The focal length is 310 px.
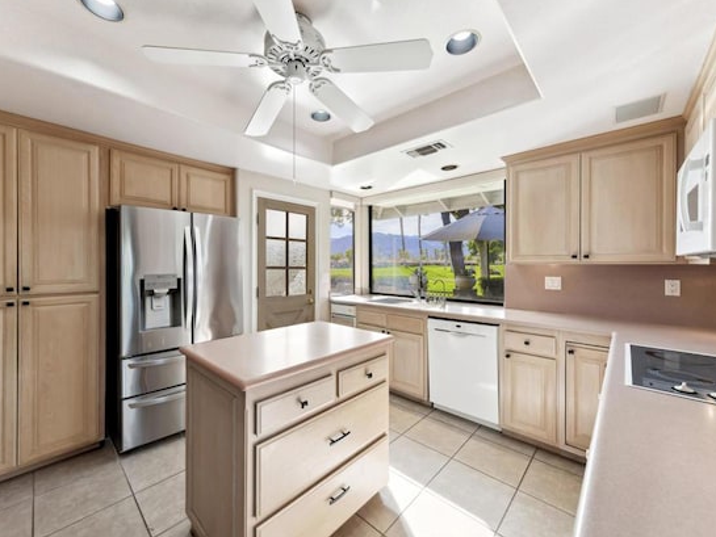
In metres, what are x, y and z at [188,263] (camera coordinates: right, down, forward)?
(-1.40, -0.04, 2.46)

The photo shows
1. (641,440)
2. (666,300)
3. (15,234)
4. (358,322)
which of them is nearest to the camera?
(641,440)

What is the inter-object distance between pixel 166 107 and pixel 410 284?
2992 millimetres

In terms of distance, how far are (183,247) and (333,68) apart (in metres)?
1.79

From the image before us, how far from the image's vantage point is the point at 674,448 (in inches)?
30.2

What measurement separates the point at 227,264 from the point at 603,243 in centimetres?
303

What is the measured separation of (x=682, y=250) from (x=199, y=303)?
10.0ft

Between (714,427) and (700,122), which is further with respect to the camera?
(700,122)

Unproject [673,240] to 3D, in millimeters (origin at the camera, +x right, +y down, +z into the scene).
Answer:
(2088, -182, 2150)

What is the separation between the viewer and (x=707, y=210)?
3.79ft

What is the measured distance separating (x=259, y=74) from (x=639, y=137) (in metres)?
2.64

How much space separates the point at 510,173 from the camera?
9.30ft

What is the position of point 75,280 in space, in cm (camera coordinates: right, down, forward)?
(-204, 9, 212)

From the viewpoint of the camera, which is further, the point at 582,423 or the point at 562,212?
the point at 562,212

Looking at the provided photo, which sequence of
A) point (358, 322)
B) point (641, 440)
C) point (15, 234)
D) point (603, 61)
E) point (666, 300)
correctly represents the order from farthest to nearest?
point (358, 322) → point (666, 300) → point (15, 234) → point (603, 61) → point (641, 440)

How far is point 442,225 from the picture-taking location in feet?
12.7

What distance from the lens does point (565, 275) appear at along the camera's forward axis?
277cm

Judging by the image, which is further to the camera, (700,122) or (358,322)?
(358,322)

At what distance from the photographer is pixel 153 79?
6.08 feet

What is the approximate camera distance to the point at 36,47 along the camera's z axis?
1443 mm

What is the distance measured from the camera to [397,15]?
1.57 m

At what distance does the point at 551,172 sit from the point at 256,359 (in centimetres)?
268

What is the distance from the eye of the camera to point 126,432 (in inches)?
84.5
